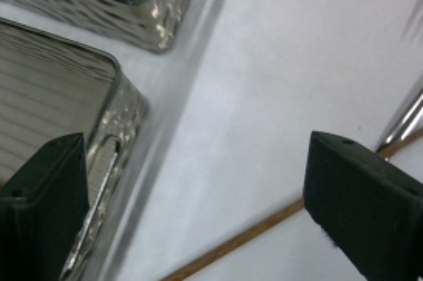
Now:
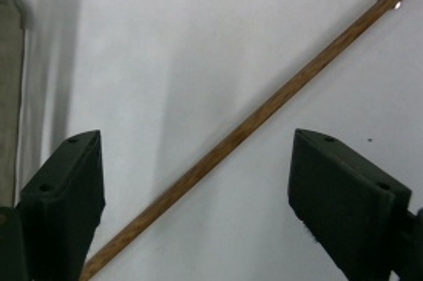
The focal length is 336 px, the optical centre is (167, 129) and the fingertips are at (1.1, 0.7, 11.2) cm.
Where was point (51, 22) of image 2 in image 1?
[161, 117]
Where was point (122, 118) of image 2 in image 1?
[192, 190]
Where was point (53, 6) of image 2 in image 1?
[164, 108]
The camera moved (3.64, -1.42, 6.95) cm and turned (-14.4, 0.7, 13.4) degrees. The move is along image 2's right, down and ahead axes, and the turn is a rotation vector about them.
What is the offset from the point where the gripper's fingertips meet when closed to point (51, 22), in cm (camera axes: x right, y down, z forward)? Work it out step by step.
Same point in image 1: (161, 117)
Lens distortion: small
Corrected for the turn = (161, 117) rotated by (14.4, -0.7, -13.4) degrees = (144, 33)
Parallax in x = 144 - 51 = 93 px
Pixels from centre = 144 - 167 = -23 px
Depth = (focal length · move right - pixels from centre · move ahead) / parallax = (336 · 3.64 - (-23) · 6.95) / 93 = (1223.04 - (-159.85)) / 93 = 1382.89 / 93 = 14.9 cm
Right of the camera = (x - centre x) · depth / focal length = (51 - 167) · 14.9 / 336 = -5.1 cm
Down from the camera = (y - centre y) · depth / focal length = (22 - 129) · 14.9 / 336 = -4.7 cm
From the fingertips = (right, down, depth) - fingertips = (-5.1, -4.7, 14.9) - (1.1, 0.7, 11.2) = (-6.2, -5.4, 3.7) cm
Would the fingertips close on that exact spot? no
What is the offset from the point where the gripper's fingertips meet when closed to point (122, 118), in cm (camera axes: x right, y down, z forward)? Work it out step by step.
Same point in image 1: (192, 190)
Lens distortion: small
Corrected for the turn = (192, 190) rotated by (14.4, -0.7, -13.4) degrees = (191, 99)
Parallax in x = 191 - 122 = 69 px
Pixels from centre = 191 - 167 = 24 px
Depth = (focal length · move right - pixels from centre · move ahead) / parallax = (336 · 3.64 - 24 · 6.95) / 69 = (1223.04 - 166.8) / 69 = 1056.24 / 69 = 15.3 cm
Right of the camera = (x - centre x) · depth / focal length = (122 - 167) · 15.3 / 336 = -2.0 cm
Down from the camera = (y - centre y) · depth / focal length = (118 - 129) · 15.3 / 336 = -0.5 cm
From the fingertips = (right, down, depth) - fingertips = (-2.0, -0.5, 15.3) - (1.1, 0.7, 11.2) = (-3.1, -1.2, 4.1) cm
Would the fingertips close on that exact spot? no
